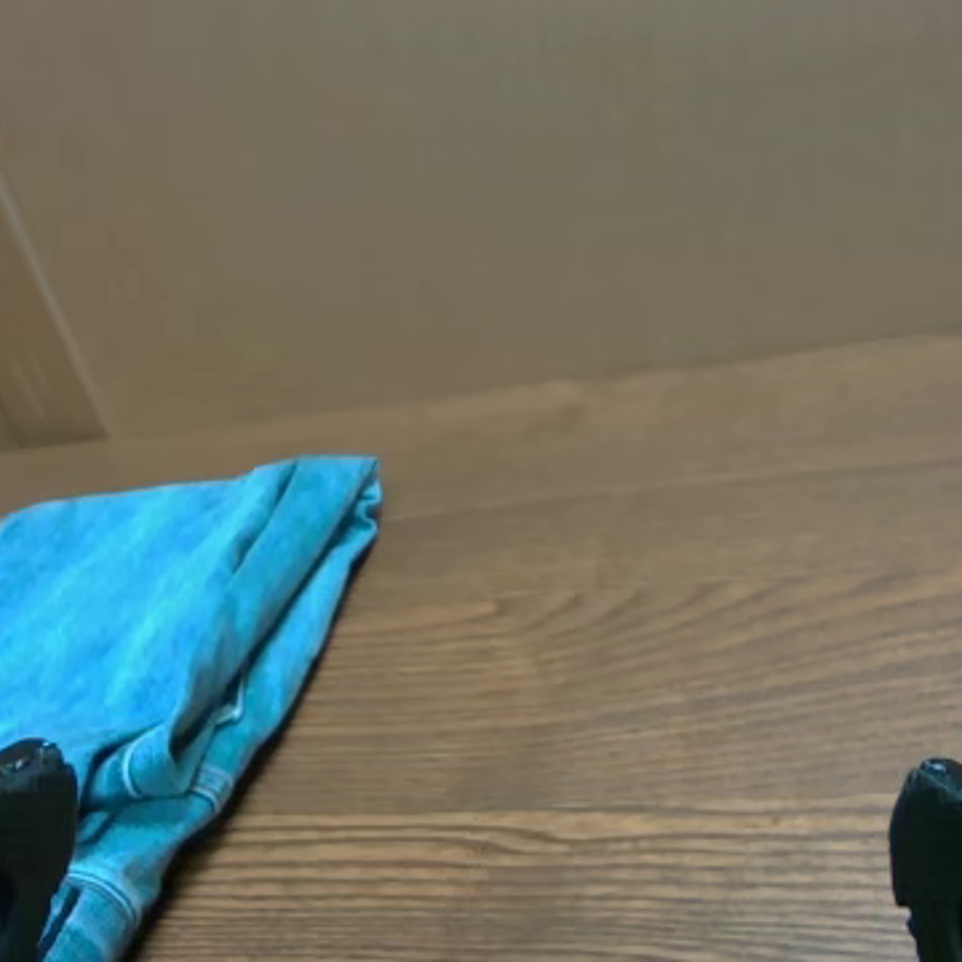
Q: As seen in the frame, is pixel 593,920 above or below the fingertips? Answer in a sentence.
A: Pixel 593,920 appears below the fingertips in the frame.
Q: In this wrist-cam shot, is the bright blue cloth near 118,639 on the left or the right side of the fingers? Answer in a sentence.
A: From the hand's current position, the bright blue cloth near 118,639 is to the left.
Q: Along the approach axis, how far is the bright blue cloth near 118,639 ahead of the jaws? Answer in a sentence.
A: Only counting the approach direction, the bright blue cloth near 118,639 is forward of the fingertip plane by 23.7 centimeters.
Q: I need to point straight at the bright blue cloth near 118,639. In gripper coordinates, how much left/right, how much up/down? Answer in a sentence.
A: Aligning the claw with the bright blue cloth near 118,639 in gripper coordinates takes 16.2 centimeters left and 15.5 centimeters down.
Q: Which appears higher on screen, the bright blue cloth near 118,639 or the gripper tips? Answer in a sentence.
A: The bright blue cloth near 118,639 is higher in the 2D image.
